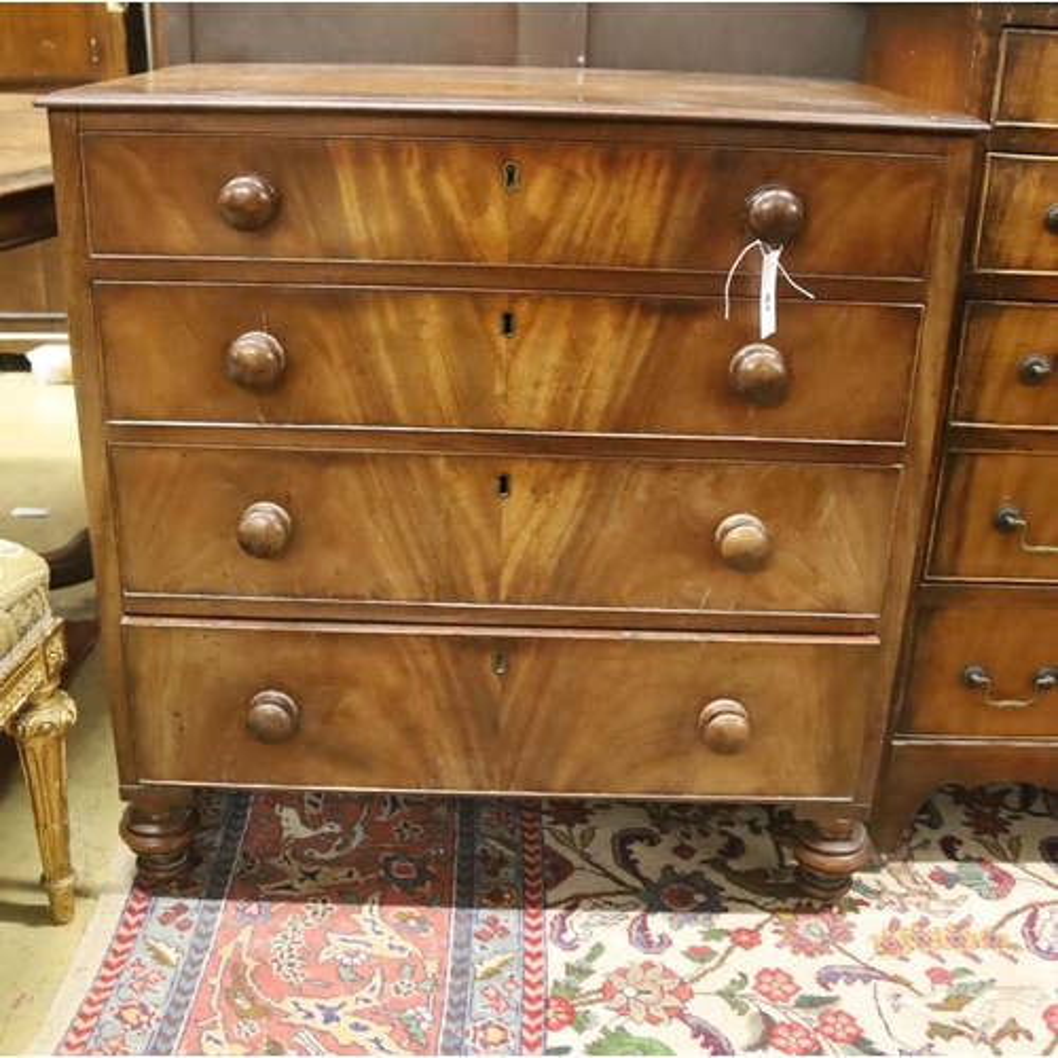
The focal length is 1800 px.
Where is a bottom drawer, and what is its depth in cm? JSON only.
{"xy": [498, 709], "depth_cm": 192.9}
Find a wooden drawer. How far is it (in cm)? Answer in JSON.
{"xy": [496, 216], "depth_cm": 175.0}
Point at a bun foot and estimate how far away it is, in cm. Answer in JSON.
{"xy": [828, 855], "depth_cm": 202.7}
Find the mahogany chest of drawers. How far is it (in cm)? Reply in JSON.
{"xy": [506, 430], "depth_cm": 182.5}
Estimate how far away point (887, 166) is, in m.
1.74
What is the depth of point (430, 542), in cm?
187.0
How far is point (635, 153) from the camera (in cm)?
172.9
